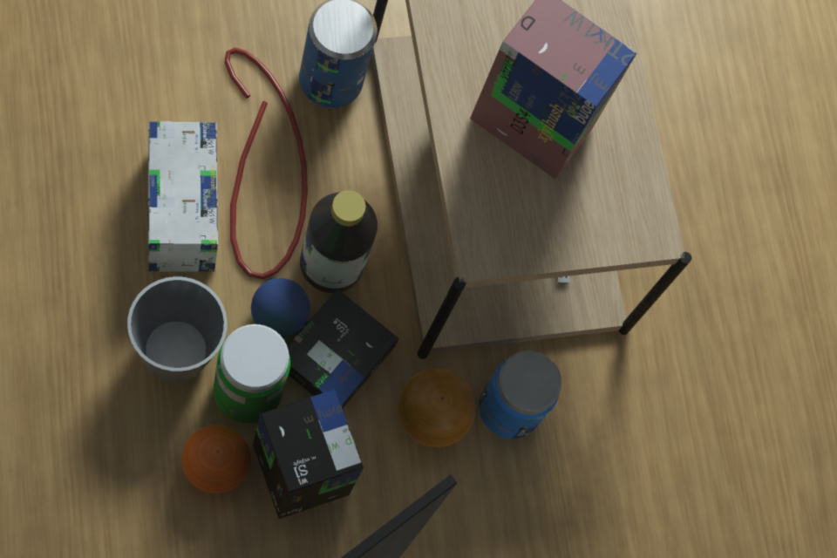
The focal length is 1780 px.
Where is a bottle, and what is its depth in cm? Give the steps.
Pixel: (337, 241)
Opposite edges: (306, 230), (369, 251)
Apparent size = sqrt((369 - 306)**2 + (251 - 230)**2) = 66 px
Actual size ~ 6.2 cm
Distance from the camera = focal length * actual size / apparent size = 1780 * 6.2 / 66 = 167.2 cm
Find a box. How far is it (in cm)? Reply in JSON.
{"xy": [307, 453], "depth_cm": 157.0}
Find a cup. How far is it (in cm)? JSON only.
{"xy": [177, 327], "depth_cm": 171.0}
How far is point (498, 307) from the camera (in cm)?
175.2
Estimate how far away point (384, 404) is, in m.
1.719
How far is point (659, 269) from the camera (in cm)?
180.7
